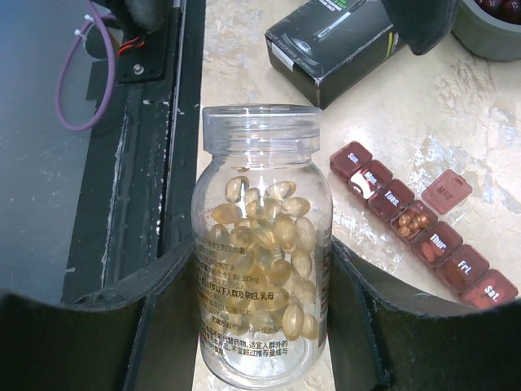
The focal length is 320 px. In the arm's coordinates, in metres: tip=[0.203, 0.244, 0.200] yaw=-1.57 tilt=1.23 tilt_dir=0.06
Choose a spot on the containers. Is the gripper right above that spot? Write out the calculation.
Containers: pixel (422, 224)
Going straight down, the gripper lands at: (263, 238)
Error right in the image ≈ 0.122 m
Error up in the image ≈ 0.047 m
Image right, in the arm's axes = (cos(yaw), sin(yaw)) = (cos(-1.57), sin(-1.57)) = (0.001, -1.000)
Image up, in the arm's axes = (-sin(yaw), cos(yaw)) = (1.000, 0.001)
Move = error right · image right + error up · image up = 0.122 · (0.001, -1.000) + 0.047 · (1.000, 0.001) = (0.047, -0.122) m
Target = tip + move = (0.203, 0.244) + (0.047, -0.122) = (0.250, 0.122) m
Length of the move = √(0.047² + (-0.122)²) = 0.131 m
Lined up (within 0.02 m)? 0.131 ≥ 0.02, so no
